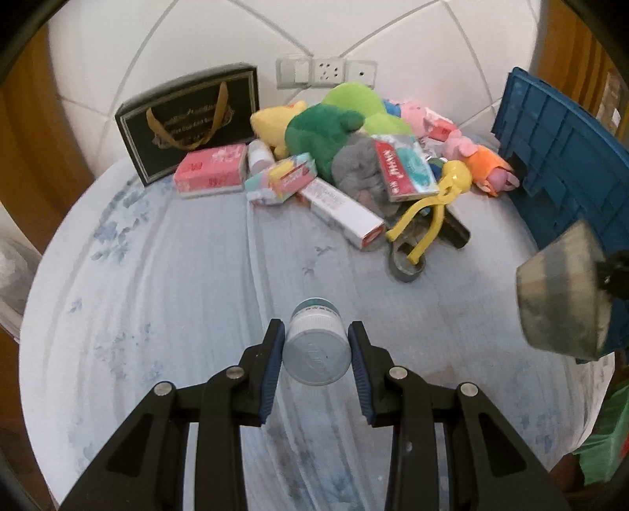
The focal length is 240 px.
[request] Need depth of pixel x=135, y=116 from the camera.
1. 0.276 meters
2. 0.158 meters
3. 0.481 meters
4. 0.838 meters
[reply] 1.
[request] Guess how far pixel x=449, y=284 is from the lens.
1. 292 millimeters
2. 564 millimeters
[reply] 1.
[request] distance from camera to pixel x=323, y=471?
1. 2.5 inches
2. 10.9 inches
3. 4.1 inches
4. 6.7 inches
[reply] 4.
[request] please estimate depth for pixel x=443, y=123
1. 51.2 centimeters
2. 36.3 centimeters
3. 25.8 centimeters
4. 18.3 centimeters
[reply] 1.
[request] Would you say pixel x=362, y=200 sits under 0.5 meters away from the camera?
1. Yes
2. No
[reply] 1.
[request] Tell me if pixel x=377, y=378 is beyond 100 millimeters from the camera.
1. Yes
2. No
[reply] 2.
